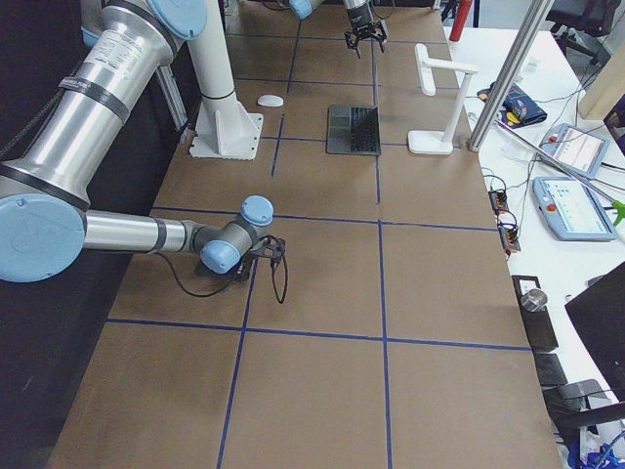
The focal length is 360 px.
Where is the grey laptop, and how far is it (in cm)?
(350, 130), 149.6 cm
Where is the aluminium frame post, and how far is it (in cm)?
(487, 119), 131.6 cm
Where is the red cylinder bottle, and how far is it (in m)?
(461, 16), 2.013 m
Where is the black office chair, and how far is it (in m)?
(577, 24), 3.098 m
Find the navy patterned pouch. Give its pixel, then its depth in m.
(519, 109), 1.715 m
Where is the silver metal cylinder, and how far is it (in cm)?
(535, 300), 108.0 cm
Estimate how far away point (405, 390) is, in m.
0.933
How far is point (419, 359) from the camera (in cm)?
97.7
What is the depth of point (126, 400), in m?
0.918
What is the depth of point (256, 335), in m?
1.012
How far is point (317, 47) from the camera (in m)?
1.887
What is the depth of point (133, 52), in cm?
54.0
